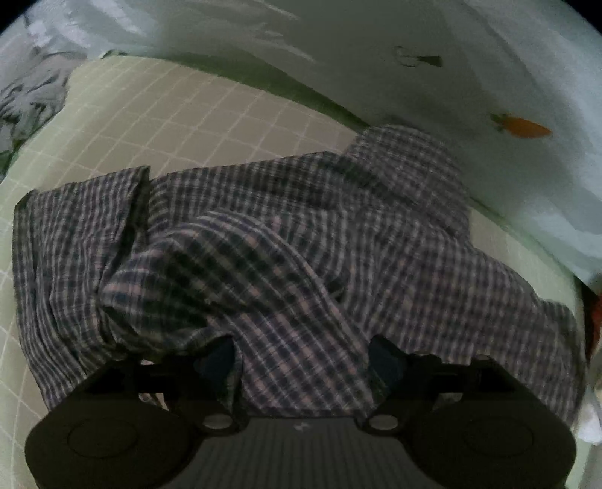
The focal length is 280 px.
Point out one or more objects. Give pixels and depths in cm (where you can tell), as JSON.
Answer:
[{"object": "grey patterned garment", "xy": [34, 94]}, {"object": "green checked sheet", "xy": [196, 124], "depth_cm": 27.1}]

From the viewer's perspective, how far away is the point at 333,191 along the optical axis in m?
0.25

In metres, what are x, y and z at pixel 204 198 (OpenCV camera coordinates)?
(-0.082, -0.057, 0.226)

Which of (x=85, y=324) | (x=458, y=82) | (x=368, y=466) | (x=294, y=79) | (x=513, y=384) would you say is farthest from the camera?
(x=294, y=79)

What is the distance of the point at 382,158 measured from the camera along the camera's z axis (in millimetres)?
276

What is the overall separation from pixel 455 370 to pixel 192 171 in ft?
0.80

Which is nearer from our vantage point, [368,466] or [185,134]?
[368,466]

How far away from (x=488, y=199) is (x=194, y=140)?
1.346ft

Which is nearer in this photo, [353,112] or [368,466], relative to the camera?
[368,466]

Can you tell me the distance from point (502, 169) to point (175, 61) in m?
0.51

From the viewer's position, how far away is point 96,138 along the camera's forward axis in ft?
0.77

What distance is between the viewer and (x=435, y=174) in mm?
294

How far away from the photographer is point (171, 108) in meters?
0.27

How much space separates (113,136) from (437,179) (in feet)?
1.26

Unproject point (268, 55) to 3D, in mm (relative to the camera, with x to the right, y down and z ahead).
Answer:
(-40, -273, 286)

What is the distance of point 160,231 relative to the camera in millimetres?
204

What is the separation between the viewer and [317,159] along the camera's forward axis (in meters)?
0.25

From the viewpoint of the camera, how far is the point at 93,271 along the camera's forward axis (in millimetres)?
168
